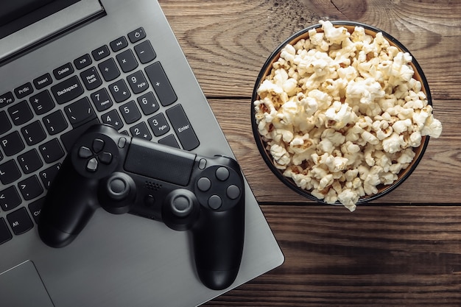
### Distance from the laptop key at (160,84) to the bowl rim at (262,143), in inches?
Roughly 3.9 in in a straight line.

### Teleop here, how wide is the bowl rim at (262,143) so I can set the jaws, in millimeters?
Maybe 155 mm.

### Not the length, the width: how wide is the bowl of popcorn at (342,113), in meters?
I'd put it at 0.150 m.

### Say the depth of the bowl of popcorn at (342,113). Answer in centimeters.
Roughly 69.9 cm from the viewpoint.

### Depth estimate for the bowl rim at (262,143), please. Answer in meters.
Estimated at 0.749 m.

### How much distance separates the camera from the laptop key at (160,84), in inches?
Roughly 29.1 in from the viewpoint.

